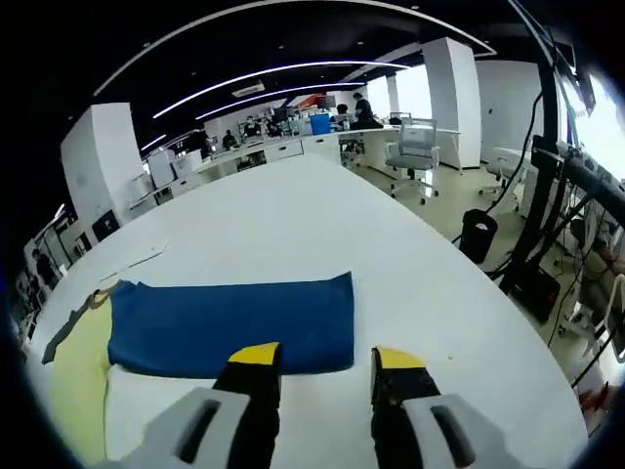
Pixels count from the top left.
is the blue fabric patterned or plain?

it looks plain, just a solid dark blue.

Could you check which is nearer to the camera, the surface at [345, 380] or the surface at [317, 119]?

Going with the surface at [345, 380].

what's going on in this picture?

a gripper with two fingers is over a white table with some fabric laid out on it, in a big office-like room with people in the background.

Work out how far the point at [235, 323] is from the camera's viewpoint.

0.16 m.

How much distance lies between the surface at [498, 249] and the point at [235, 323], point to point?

About 1.69 m apart.

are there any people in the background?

yes, there are a few people in the back of the room.

